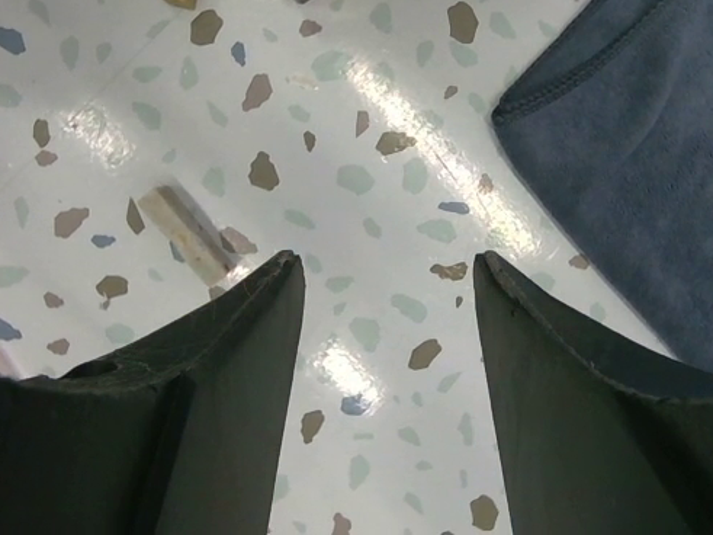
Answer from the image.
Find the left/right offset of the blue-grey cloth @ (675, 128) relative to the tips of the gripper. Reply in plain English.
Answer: The arm's lateral step to align the jaws with the blue-grey cloth @ (675, 128) is 14.8 centimetres to the right.
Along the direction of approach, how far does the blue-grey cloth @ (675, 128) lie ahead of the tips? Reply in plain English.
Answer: The forward distance from the fingertips along the approach axis to the blue-grey cloth @ (675, 128) is 13.2 centimetres.
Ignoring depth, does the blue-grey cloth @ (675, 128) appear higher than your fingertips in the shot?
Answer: Yes.
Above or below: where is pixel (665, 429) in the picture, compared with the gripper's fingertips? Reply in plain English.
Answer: In the picture, pixel (665, 429) is below the gripper's fingertips.
